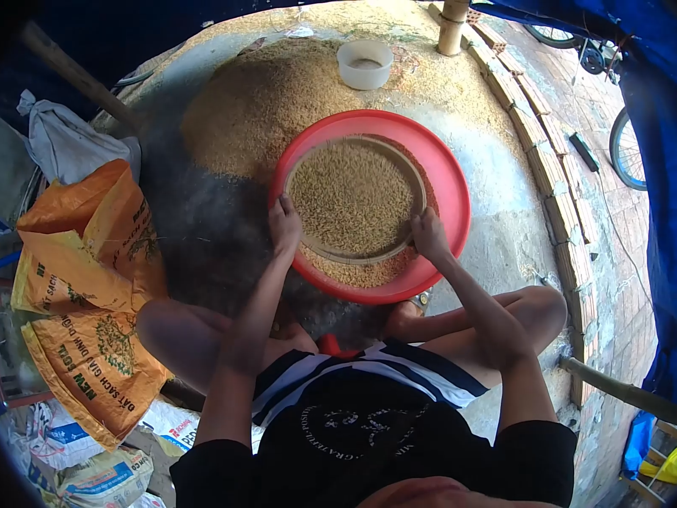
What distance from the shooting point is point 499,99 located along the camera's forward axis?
0.72 m

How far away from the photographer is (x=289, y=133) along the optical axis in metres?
0.67

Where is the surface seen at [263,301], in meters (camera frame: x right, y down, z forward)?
(-0.119, 0.075, 0.396)

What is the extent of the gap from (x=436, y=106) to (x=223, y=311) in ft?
3.03

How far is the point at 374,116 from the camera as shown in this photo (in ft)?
1.96

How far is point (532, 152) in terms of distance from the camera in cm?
67.2

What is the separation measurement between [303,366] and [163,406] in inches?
19.70

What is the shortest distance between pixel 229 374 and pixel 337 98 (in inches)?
29.83

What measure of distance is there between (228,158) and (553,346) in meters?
1.27

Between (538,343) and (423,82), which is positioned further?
(423,82)

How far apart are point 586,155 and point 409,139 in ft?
2.97

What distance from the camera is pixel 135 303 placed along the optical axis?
506 mm

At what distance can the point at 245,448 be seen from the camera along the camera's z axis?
8.67 inches

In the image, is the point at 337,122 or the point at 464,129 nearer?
the point at 337,122

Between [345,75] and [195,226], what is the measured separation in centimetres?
66.3

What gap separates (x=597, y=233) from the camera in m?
0.69

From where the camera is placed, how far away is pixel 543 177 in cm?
65.8

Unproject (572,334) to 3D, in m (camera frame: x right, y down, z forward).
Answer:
(0.863, 0.304, 0.633)

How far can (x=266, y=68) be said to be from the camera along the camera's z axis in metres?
0.57

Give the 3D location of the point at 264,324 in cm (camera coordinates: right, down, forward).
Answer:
(-12.0, 11.2, 39.6)

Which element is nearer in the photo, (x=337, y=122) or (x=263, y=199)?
(x=337, y=122)
